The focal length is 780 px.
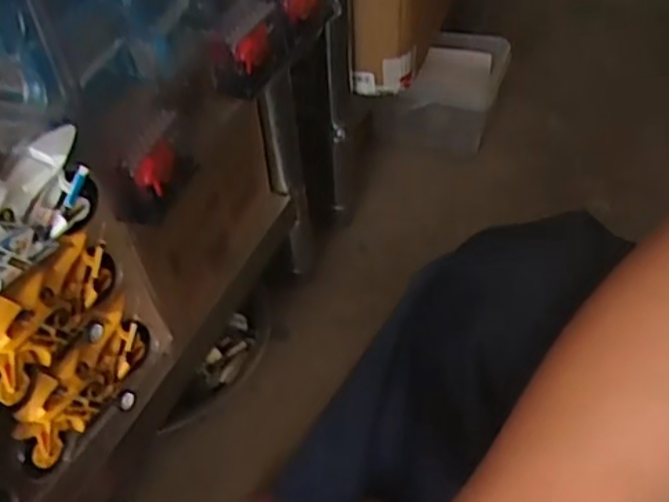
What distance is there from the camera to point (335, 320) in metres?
1.011

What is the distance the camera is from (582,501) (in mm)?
284

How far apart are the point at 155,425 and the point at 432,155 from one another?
1.938 ft

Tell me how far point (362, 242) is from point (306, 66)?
28.5 centimetres

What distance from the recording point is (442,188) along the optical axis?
47.89 inches

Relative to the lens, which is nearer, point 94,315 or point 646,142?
point 94,315

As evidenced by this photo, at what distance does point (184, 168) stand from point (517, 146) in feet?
2.648

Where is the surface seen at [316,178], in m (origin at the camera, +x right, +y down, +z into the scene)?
(-0.023, -0.095, 1.019)

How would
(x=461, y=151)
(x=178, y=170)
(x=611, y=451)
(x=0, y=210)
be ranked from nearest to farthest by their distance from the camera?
1. (x=611, y=451)
2. (x=0, y=210)
3. (x=178, y=170)
4. (x=461, y=151)

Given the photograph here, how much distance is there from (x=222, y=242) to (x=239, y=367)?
167 mm

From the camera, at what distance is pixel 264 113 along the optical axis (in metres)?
0.846

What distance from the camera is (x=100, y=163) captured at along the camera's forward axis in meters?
0.468

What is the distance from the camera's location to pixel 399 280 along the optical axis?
105.5 centimetres

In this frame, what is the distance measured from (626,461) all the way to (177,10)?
417 mm

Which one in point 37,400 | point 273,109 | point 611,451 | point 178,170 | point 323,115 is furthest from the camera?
point 323,115

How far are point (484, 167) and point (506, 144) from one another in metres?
0.050

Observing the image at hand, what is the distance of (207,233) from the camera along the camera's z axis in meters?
0.776

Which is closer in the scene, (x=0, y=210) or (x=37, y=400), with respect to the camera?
(x=0, y=210)

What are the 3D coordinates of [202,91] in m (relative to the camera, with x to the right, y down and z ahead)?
(-0.102, -0.122, 0.599)

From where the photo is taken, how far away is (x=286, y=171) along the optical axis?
914 millimetres

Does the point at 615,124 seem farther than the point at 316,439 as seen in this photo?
Yes

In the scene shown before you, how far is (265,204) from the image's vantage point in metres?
0.896

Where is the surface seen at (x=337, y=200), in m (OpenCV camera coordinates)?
(0.004, -0.070, 1.081)
